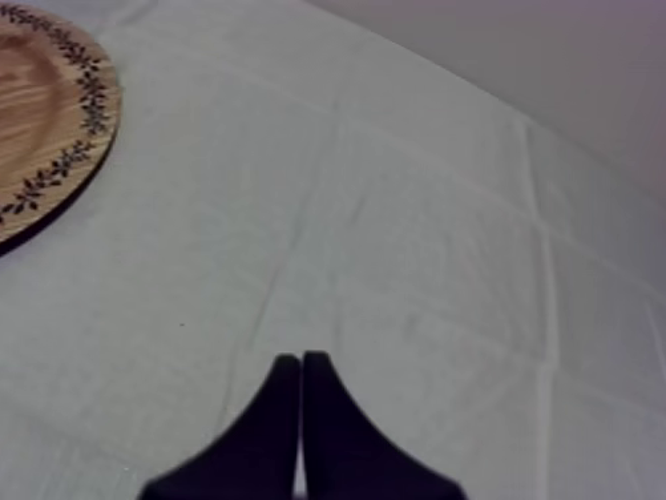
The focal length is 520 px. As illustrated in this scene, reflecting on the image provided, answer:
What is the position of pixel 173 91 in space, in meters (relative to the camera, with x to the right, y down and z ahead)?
(-0.127, -0.128, 0.387)

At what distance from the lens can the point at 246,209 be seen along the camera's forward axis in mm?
343

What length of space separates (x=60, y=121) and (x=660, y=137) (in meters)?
0.696

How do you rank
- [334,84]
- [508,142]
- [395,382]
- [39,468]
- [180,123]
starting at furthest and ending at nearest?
[508,142]
[334,84]
[180,123]
[395,382]
[39,468]

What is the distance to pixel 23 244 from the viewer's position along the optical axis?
0.852 feet

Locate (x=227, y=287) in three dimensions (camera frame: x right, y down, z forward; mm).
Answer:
(-62, 22, 300)

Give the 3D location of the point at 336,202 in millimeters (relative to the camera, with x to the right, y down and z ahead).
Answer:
(3, -35, 379)

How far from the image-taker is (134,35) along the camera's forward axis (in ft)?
1.349

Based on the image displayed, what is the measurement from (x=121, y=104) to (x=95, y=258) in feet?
0.450

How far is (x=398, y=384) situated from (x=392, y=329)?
39 mm

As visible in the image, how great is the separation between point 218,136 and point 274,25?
7.74 inches

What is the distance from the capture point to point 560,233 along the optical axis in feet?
1.573

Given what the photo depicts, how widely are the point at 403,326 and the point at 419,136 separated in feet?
0.704

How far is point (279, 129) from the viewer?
1.328 feet

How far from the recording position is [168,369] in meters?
0.256

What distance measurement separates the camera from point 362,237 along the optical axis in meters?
0.369

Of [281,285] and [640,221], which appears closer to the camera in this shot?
[281,285]

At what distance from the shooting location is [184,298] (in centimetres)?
28.4

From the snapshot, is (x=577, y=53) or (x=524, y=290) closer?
(x=524, y=290)

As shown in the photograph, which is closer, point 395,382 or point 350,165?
point 395,382

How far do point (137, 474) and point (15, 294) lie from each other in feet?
0.384

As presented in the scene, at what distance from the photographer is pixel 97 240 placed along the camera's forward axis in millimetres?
283

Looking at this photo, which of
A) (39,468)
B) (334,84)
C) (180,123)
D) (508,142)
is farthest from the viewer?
(508,142)
